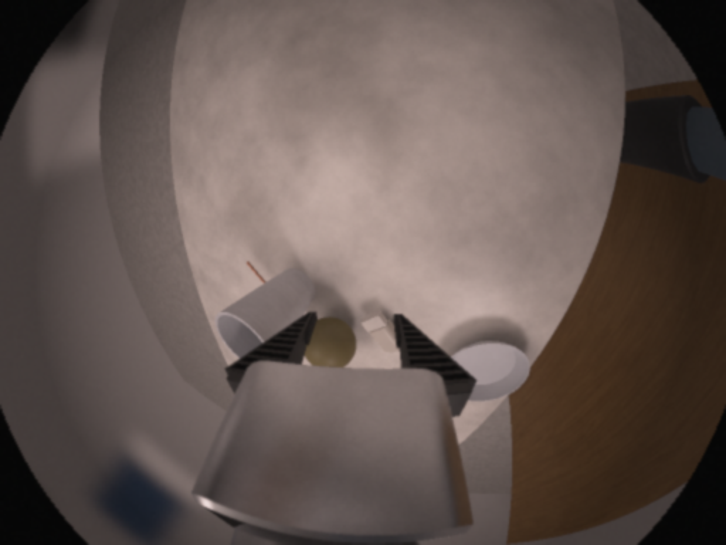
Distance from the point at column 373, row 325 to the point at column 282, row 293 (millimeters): 97
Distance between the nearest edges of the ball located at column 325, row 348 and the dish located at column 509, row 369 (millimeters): 95
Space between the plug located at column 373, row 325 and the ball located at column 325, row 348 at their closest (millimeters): 14
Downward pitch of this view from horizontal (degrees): 56
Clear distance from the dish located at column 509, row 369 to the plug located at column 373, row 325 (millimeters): 49
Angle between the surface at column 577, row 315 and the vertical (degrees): 0
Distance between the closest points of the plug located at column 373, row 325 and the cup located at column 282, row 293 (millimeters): 59
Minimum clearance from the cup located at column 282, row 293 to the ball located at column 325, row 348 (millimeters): 11
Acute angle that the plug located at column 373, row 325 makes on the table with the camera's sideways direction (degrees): 53
